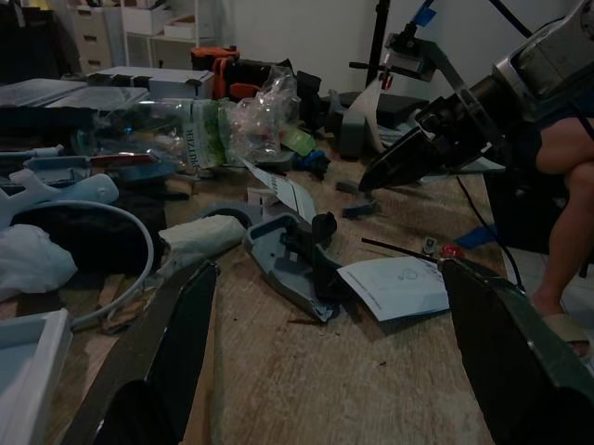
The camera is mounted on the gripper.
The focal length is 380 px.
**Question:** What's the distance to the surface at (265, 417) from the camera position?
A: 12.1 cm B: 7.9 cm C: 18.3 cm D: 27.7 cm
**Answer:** C

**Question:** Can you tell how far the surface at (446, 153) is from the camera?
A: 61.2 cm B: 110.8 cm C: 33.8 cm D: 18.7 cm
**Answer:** C

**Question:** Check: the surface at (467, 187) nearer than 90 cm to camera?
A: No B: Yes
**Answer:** B

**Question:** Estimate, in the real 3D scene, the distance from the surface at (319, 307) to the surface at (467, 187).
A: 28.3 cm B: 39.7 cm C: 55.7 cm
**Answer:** A

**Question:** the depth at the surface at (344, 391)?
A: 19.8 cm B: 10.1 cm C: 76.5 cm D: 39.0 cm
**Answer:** A

